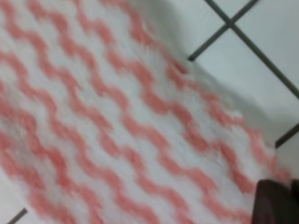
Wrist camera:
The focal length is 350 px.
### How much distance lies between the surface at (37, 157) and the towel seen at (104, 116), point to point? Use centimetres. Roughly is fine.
4

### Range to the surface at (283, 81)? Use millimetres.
147

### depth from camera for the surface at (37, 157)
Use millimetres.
159

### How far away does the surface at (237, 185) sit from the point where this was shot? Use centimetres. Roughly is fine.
15

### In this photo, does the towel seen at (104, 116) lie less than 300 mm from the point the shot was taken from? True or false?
True

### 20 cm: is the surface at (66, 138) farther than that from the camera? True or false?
False

